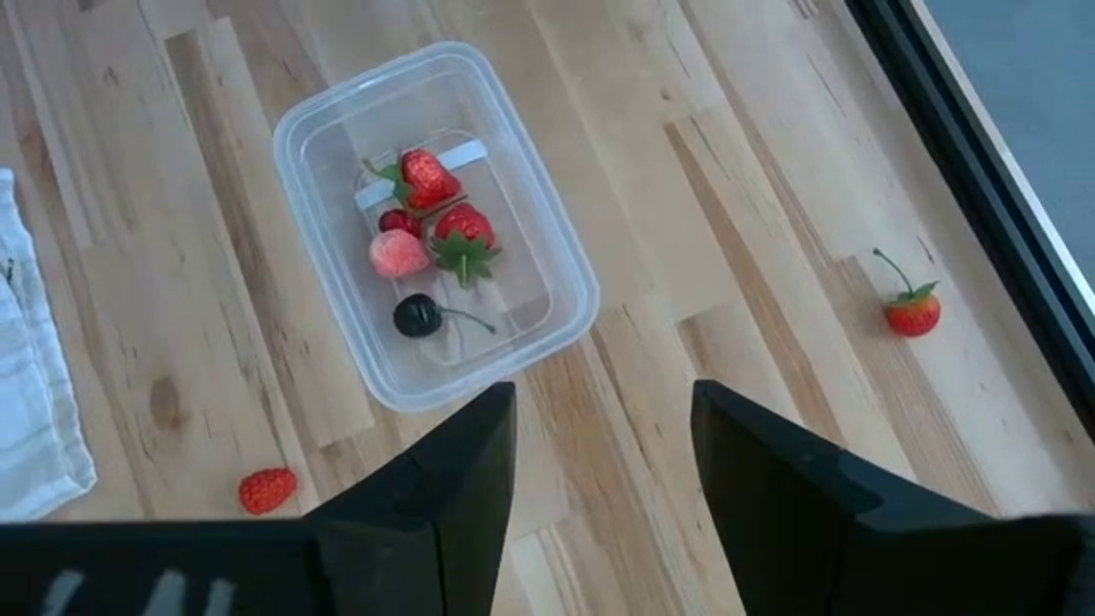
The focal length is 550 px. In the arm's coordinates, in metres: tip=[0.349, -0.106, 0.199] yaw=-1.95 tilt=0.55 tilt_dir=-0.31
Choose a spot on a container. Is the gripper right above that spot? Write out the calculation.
Container: pixel (428, 103)
Spot straight below the gripper: (592, 412)
Offset right in the picture ≈ -0.095 m
Offset up in the picture ≈ 0.176 m
Picture right, in the arm's axes = (cos(yaw), sin(yaw)) = (cos(-1.95), sin(-1.95)) = (-0.370, -0.929)
Picture up, in the arm's axes = (-sin(yaw), cos(yaw)) = (0.929, -0.370)
Move = offset right · picture right + offset up · picture up = -0.095 · (-0.370, -0.929) + 0.176 · (0.929, -0.370) = (0.199, 0.023) m
Target = tip + move = (0.349, -0.106) + (0.199, 0.023) = (0.548, -0.083) m
Length of the move = √(0.199² + 0.023²) = 0.200 m
Lined up (within 0.02 m)? 0.200 ≥ 0.02, so no
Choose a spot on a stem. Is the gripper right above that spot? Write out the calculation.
Stem: pixel (876, 248)
Spot straight below the gripper: (592, 412)
Offset right in the picture ≈ 0.169 m
Offset up in the picture ≈ 0.097 m
Picture right, in the arm's axes = (cos(yaw), sin(yaw)) = (cos(-1.95), sin(-1.95)) = (-0.370, -0.929)
Picture up, in the arm's axes = (-sin(yaw), cos(yaw)) = (0.929, -0.370)
Move = offset right · picture right + offset up · picture up = 0.169 · (-0.370, -0.929) + 0.097 · (0.929, -0.370) = (0.028, -0.193) m
Target = tip + move = (0.349, -0.106) + (0.028, -0.193) = (0.377, -0.299) m
Length of the move = √(0.028² + (-0.193)²) = 0.195 m
Lined up (within 0.02 m)? 0.195 ≥ 0.02, so no
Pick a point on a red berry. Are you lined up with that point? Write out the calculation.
Red berry: pixel (397, 219)
Spot straight below the gripper: (592, 412)
Offset right in the picture ≈ -0.110 m
Offset up in the picture ≈ 0.107 m
Picture right, in the arm's axes = (cos(yaw), sin(yaw)) = (cos(-1.95), sin(-1.95)) = (-0.370, -0.929)
Picture up, in the arm's axes = (-sin(yaw), cos(yaw)) = (0.929, -0.370)
Move = offset right · picture right + offset up · picture up = -0.110 · (-0.370, -0.929) + 0.107 · (0.929, -0.370) = (0.140, 0.063) m
Target = tip + move = (0.349, -0.106) + (0.140, 0.063) = (0.489, -0.043) m
Length of the move = √(0.140² + 0.063²) = 0.154 m
Lined up (within 0.02 m)? 0.154 ≥ 0.02, so no
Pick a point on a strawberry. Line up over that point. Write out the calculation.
Strawberry: pixel (267, 486)
Spot straight below the gripper: (592, 412)
Offset right in the picture ≈ -0.174 m
Offset up in the picture ≈ -0.040 m
Picture right, in the arm's axes = (cos(yaw), sin(yaw)) = (cos(-1.95), sin(-1.95)) = (-0.370, -0.929)
Picture up, in the arm's axes = (-sin(yaw), cos(yaw)) = (0.929, -0.370)
Move = offset right · picture right + offset up · picture up = -0.174 · (-0.370, -0.929) + (-0.040) · (0.929, -0.370) = (0.027, 0.176) m
Target = tip + move = (0.349, -0.106) + (0.027, 0.176) = (0.376, 0.070) m
Length of the move = √(0.027² + 0.176²) = 0.178 m
Lined up already (within 0.02 m)? 0.178 ≥ 0.02, so no
